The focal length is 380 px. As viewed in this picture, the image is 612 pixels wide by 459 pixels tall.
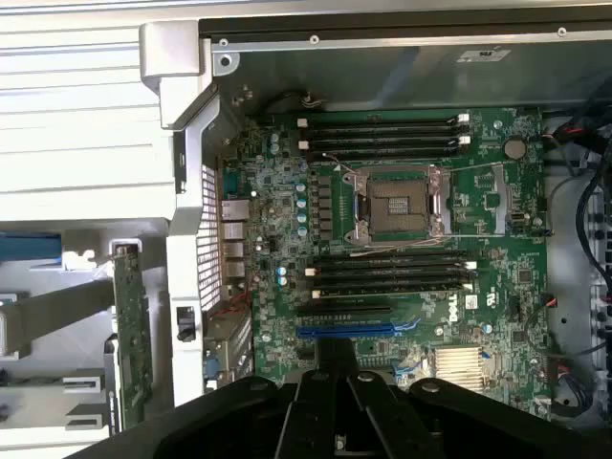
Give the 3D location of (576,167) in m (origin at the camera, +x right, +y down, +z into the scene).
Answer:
(0.266, -0.065, 0.366)

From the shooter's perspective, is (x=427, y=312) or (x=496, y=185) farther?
(x=427, y=312)

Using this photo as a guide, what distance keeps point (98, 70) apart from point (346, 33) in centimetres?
29.3

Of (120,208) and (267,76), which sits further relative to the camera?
(120,208)

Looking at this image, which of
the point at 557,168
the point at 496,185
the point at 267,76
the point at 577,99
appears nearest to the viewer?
the point at 267,76

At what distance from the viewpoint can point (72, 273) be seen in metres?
0.374

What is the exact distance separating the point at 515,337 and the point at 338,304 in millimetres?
174

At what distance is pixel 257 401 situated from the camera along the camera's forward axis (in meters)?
0.095

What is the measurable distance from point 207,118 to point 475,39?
162mm

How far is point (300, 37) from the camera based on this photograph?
202 millimetres

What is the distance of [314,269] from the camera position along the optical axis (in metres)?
0.340

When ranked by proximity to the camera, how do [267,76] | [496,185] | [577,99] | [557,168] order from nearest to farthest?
1. [267,76]
2. [496,185]
3. [577,99]
4. [557,168]

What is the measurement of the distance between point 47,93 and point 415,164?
0.373 meters

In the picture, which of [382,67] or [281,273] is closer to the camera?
[382,67]

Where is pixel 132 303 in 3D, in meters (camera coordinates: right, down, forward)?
(-0.149, 0.060, 0.323)

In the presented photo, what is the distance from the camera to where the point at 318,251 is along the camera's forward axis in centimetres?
35.6

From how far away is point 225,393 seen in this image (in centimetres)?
9.8

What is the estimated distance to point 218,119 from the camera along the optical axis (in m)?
0.231

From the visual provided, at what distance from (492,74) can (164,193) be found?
12.18 inches

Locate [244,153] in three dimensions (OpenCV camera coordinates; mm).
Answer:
(-58, -76, 356)

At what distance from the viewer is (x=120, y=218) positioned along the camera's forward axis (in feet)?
1.225

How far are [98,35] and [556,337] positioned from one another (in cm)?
54.8

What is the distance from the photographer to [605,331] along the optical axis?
358 millimetres
